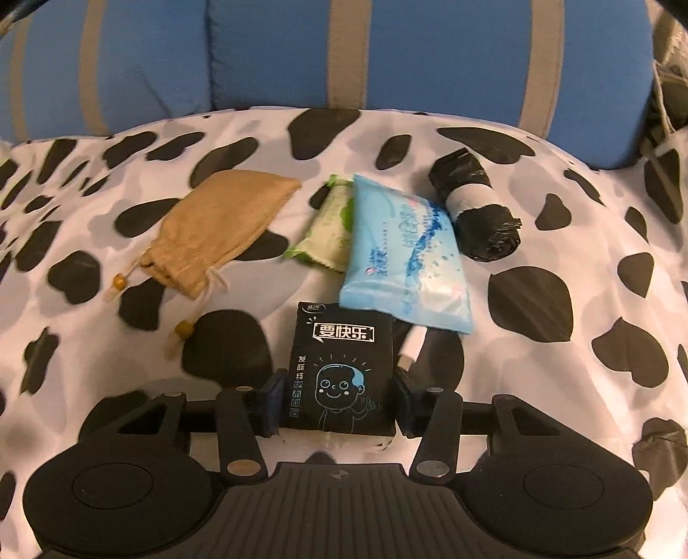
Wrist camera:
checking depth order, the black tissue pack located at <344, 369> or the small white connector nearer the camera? the black tissue pack
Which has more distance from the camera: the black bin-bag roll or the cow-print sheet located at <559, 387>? the black bin-bag roll
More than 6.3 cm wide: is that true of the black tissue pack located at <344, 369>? nope
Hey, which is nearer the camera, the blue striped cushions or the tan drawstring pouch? the tan drawstring pouch
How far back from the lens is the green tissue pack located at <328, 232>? around 21 cm
